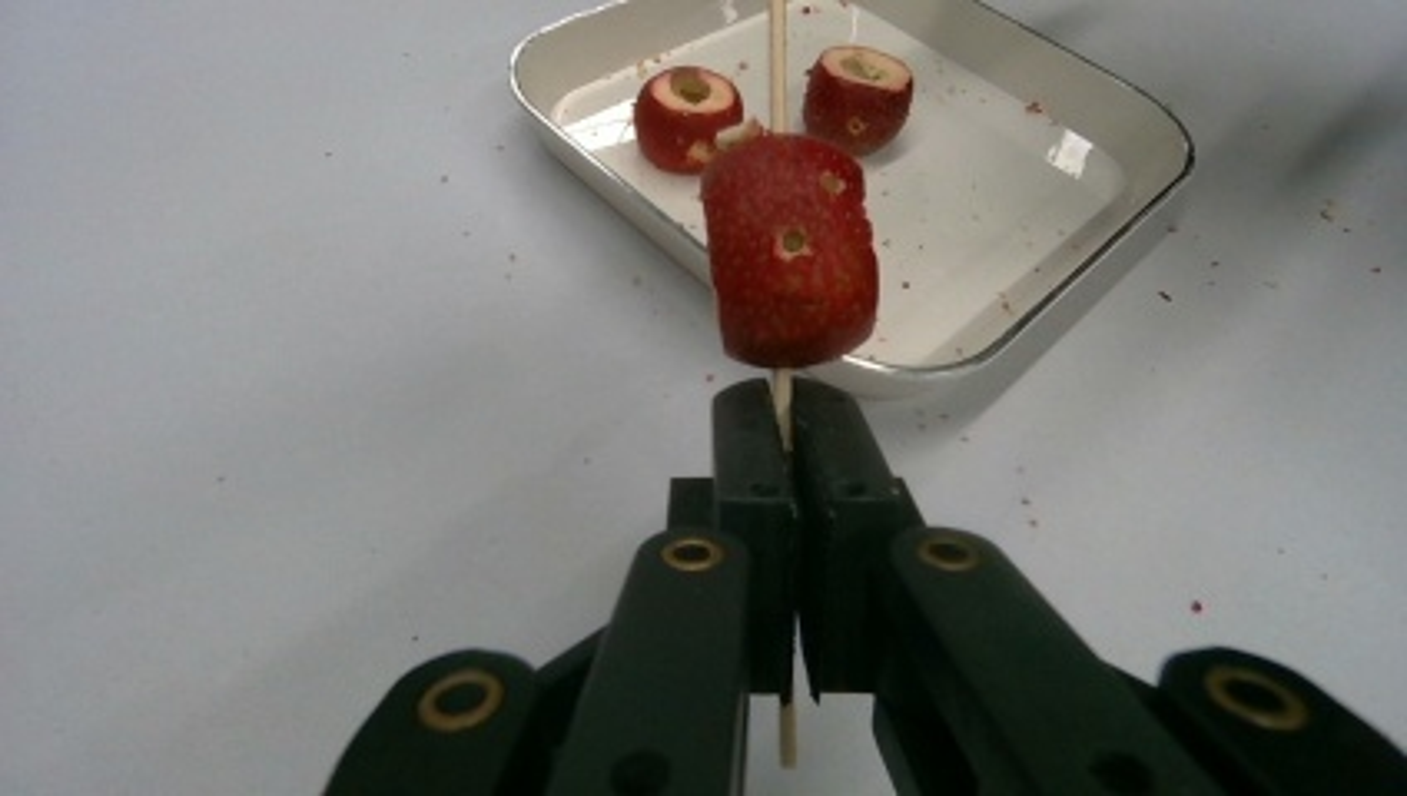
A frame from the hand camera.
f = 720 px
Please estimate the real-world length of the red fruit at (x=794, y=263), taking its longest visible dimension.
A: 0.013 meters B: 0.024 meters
B
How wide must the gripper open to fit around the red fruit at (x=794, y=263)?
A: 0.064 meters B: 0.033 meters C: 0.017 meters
C
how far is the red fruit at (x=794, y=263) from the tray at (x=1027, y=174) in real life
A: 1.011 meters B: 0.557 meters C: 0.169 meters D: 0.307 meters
C
